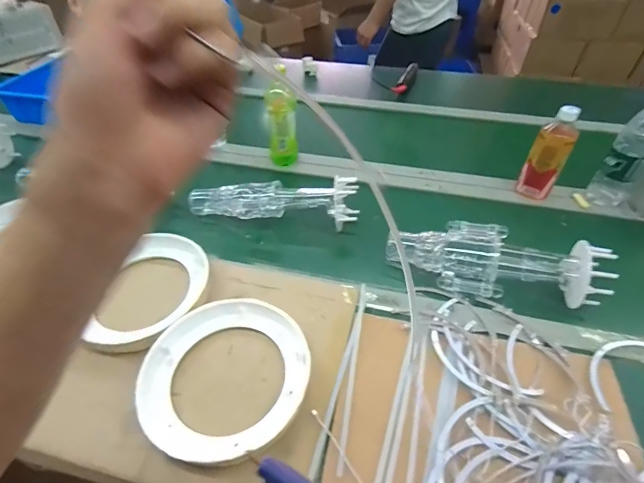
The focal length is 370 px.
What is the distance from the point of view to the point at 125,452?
0.44m

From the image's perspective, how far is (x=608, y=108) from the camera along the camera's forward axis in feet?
4.30

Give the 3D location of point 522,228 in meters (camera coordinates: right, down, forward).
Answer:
(0.446, -0.029, 0.816)

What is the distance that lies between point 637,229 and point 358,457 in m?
0.87

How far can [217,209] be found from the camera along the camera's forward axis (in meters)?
0.74

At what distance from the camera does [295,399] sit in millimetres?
476

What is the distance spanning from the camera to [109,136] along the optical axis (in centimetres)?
16.3

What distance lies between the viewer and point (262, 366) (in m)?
0.52

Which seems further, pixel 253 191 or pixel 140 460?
pixel 253 191

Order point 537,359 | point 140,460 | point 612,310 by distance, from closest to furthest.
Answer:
point 140,460 → point 537,359 → point 612,310

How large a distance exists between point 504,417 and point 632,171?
569mm

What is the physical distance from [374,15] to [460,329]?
156.2cm

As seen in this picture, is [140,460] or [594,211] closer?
[140,460]

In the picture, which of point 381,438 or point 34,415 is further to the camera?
point 381,438

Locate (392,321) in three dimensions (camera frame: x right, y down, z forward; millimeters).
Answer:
(108, 122, 560)

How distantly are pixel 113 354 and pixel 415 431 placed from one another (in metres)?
0.42

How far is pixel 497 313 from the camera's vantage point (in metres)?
0.57

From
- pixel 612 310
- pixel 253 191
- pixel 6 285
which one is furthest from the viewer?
pixel 612 310

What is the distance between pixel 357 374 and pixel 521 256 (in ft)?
1.04

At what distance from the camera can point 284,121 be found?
0.79 meters

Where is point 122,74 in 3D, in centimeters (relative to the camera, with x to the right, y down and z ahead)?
(-8.9, -7.4, 16.4)

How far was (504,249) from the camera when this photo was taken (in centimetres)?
57.9

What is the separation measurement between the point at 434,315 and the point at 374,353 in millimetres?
114
